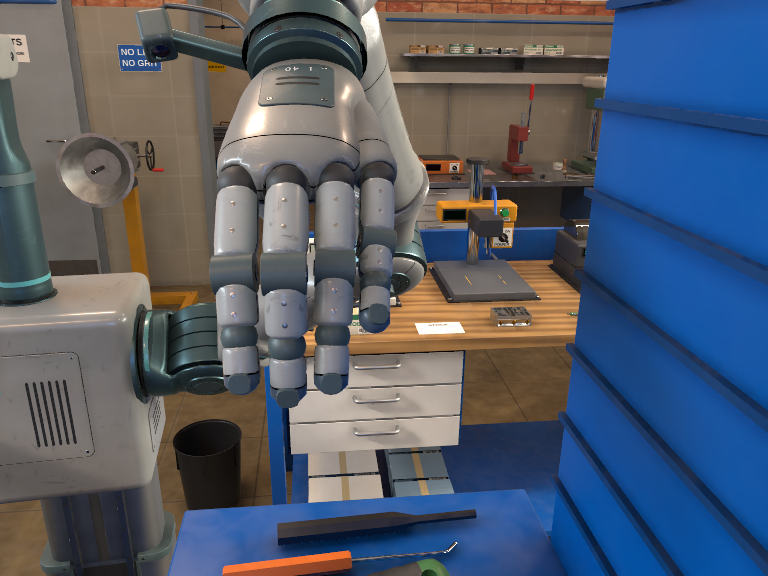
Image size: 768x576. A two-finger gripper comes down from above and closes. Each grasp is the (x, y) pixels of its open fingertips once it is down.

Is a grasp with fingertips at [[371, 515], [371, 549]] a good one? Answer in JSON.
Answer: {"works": true}

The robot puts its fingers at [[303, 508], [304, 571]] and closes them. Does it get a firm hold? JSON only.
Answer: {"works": false, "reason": "blocked"}

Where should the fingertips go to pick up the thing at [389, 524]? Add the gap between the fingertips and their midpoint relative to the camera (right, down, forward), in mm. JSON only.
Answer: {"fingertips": [[366, 510], [366, 556]], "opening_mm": 40, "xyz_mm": [-11, 158, 407]}

